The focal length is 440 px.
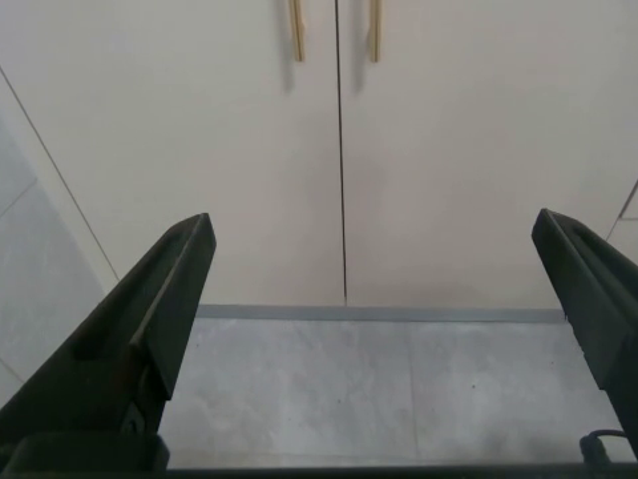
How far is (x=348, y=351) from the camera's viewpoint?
0.810m

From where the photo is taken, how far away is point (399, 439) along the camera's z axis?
2.255 ft

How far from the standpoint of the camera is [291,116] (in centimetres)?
52.6

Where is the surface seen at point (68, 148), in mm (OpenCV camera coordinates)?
(-321, -117, 573)

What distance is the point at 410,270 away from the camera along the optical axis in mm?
696

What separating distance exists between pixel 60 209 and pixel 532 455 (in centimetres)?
80.4

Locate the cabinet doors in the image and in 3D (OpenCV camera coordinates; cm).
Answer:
(453, 133), at (16.6, -13.0, 52.8)

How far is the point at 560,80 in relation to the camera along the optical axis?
0.476m

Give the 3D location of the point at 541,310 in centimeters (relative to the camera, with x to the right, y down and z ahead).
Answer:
(41.7, 13.3, 79.1)

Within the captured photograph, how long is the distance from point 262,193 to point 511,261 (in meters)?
0.398

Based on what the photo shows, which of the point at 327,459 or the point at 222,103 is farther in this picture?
the point at 327,459

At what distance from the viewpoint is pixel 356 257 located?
68.1cm

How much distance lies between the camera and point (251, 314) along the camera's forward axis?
868 millimetres

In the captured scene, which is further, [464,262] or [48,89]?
[464,262]

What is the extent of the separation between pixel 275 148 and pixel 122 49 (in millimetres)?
196

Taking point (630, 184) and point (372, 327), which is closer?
point (630, 184)

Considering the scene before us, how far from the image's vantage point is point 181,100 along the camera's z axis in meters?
0.521

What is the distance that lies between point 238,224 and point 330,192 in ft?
0.482
